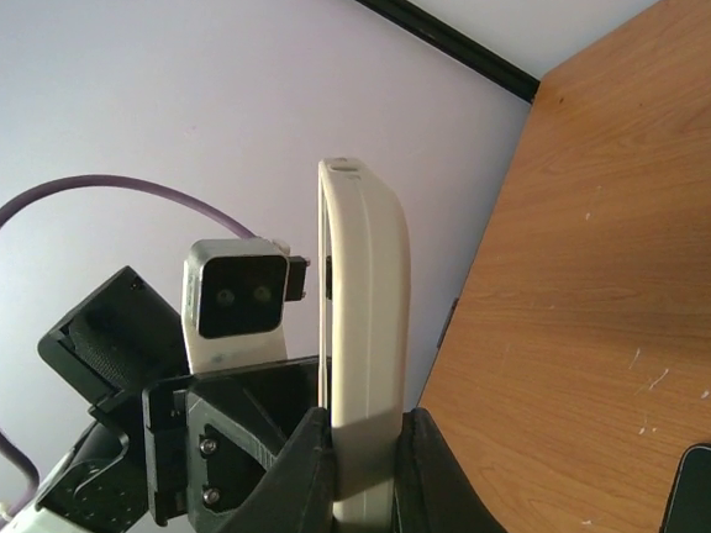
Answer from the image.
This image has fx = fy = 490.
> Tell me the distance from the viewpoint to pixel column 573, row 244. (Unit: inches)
Approximately 20.6 in.
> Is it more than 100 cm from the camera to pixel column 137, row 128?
no
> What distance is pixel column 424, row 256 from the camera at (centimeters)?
79.5 cm, roughly.
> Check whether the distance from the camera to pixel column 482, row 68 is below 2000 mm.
yes
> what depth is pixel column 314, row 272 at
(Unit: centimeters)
I'd say 74.8 cm.
